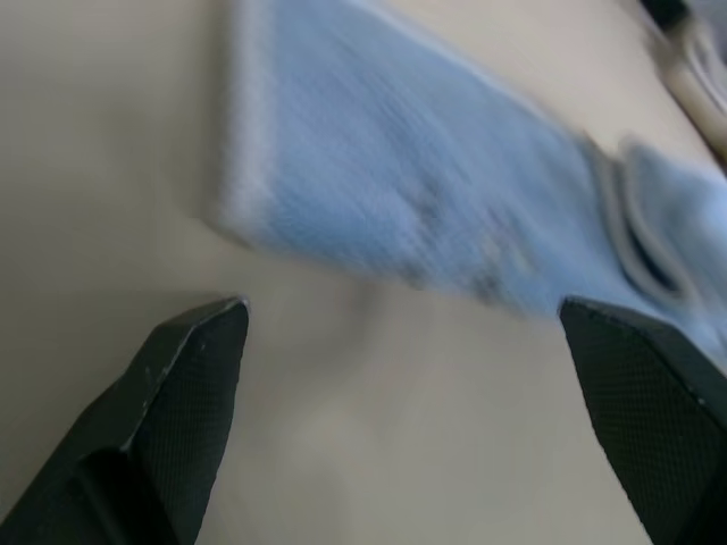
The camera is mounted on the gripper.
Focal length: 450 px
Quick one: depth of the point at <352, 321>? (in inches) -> 4.6
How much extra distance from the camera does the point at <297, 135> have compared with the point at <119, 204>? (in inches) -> 0.9
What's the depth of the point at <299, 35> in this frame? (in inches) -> 5.1
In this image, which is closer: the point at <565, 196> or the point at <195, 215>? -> point at <195, 215>
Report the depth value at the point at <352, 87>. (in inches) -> 5.4
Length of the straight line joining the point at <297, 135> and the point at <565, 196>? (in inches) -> 6.0
